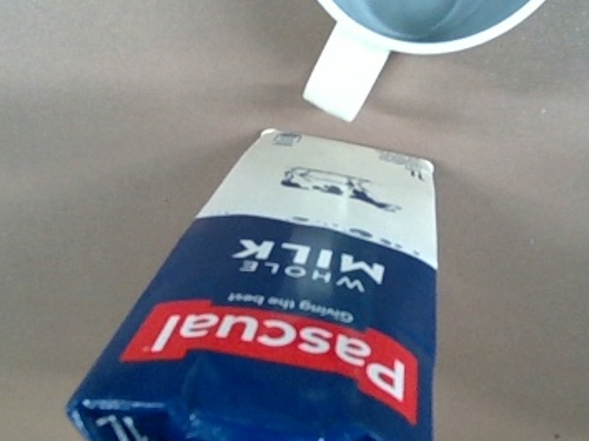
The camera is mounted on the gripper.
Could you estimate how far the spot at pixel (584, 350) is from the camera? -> Close to 29.5cm.
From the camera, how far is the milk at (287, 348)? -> The depth is 12.2cm.
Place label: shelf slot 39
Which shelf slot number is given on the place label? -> The label gives shelf slot 39.
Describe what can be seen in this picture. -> A blue and white carton of Pascual whole milk is in the middle and lower part of the picture, on a plain brownish surface. Part of a white cup with a handle shows at the top edge.
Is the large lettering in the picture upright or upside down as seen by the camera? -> Upside down
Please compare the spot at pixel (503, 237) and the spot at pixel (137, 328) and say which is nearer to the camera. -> The spot at pixel (137, 328), I think.
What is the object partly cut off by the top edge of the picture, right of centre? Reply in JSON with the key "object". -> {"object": "white cup"}
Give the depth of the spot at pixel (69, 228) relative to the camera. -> Looks like 30.7cm.
